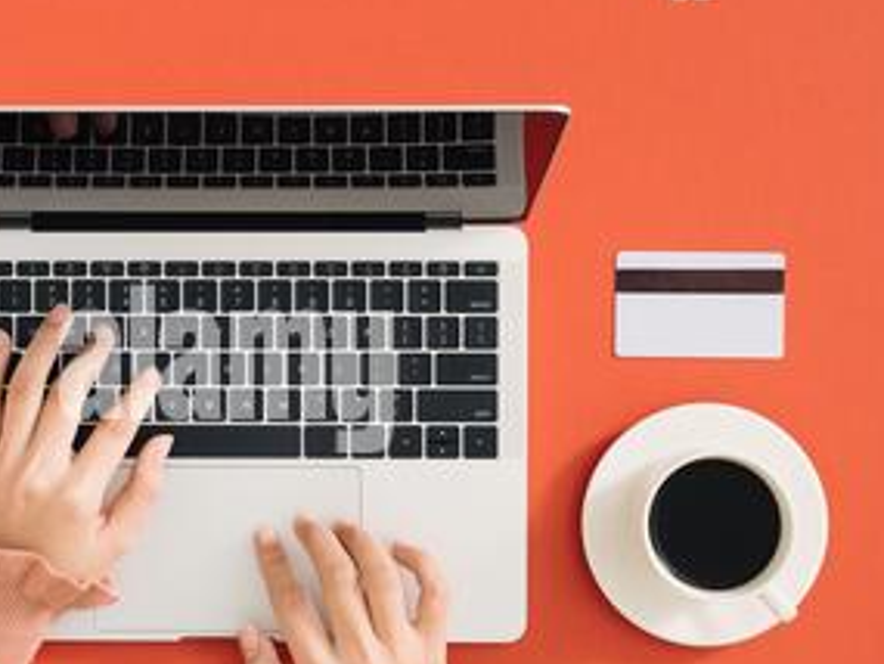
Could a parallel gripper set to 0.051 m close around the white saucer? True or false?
False
